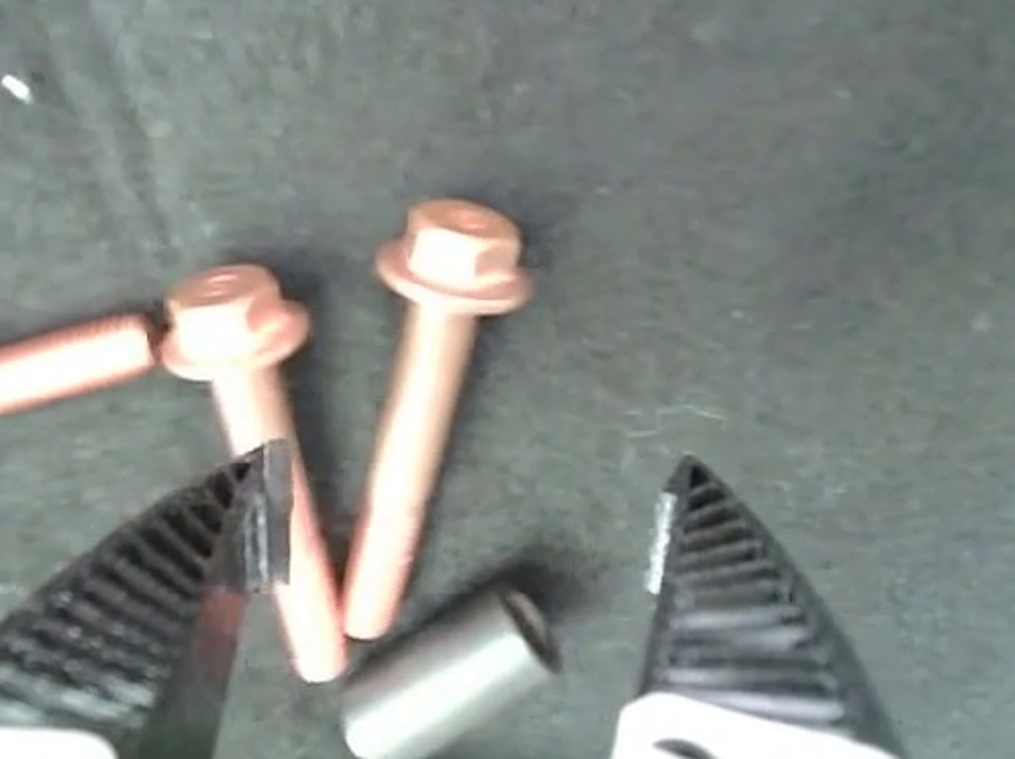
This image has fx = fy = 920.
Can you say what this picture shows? Copper-coloured flanged bolts and a short grey metal tube lie on a dark surface, with two black ribbed gripper fingers reaching in from the bottom.
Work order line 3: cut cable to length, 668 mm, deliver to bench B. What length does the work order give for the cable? The work order gives a cable length of 668 mm.
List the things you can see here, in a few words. Copper-coloured bolts, grey metal tube, gripper fingers
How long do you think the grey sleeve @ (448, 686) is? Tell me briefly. 0.041 metres end to end.
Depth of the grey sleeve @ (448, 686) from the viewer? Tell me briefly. 0.154 metres, roughly.
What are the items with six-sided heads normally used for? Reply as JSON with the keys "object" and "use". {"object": "bolt", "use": "fastening parts together"}
